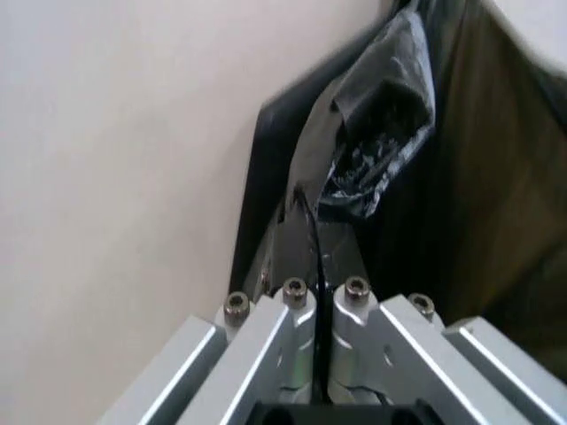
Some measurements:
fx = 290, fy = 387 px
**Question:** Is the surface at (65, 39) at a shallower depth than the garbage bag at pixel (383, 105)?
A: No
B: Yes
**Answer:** A: No

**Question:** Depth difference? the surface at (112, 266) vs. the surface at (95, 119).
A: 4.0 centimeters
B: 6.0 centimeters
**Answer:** B: 6.0 centimeters

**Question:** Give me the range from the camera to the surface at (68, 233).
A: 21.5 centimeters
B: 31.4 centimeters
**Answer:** B: 31.4 centimeters

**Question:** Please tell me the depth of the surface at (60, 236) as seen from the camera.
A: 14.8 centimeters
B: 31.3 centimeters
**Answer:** B: 31.3 centimeters

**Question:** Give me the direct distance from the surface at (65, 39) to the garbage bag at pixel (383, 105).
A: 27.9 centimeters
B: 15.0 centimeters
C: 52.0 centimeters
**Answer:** A: 27.9 centimeters

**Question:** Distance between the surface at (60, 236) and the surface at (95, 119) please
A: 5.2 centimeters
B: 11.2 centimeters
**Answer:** B: 11.2 centimeters

